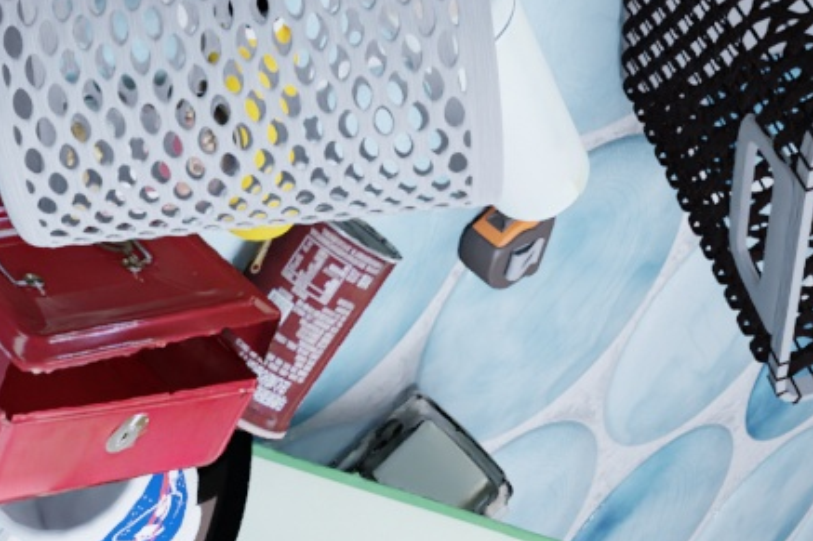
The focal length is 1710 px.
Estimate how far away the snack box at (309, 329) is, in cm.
93.5
